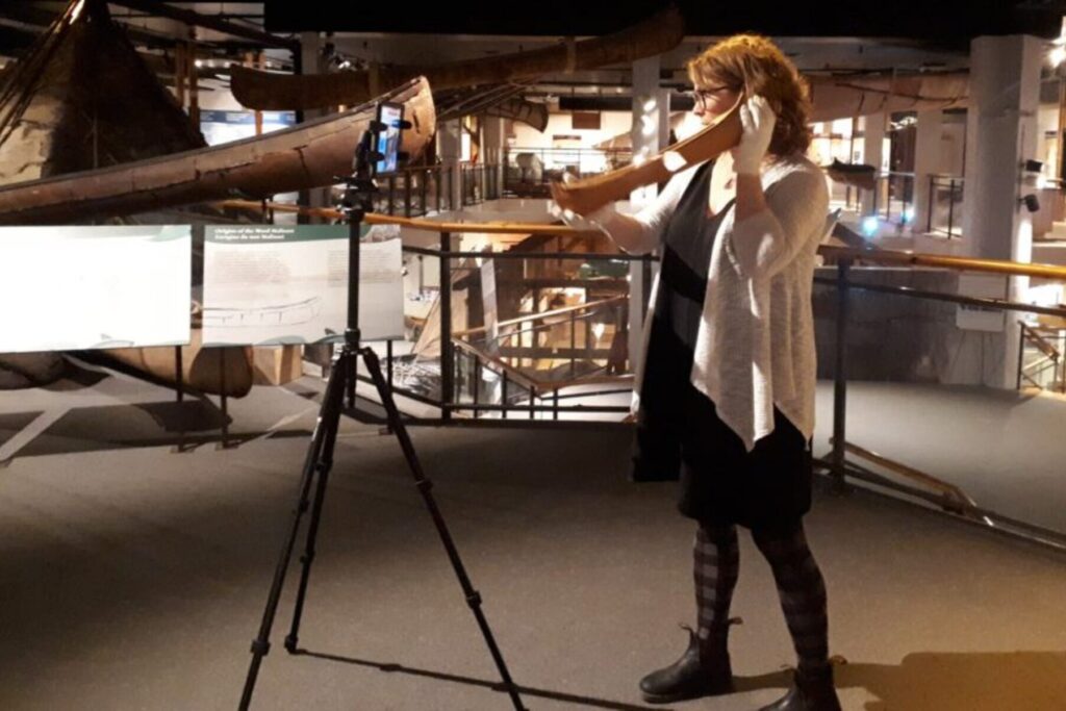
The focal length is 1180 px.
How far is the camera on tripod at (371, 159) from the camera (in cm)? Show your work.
Edges: (398, 103), (353, 215)
Actual size ≈ 24.8 cm
Size in the image = √((398 − 353)² + (215 − 103)²) = 121 px
Distance from the camera = focal length × actual size / size in the image = 1180 × 24.8 / 121 = 241.9 cm
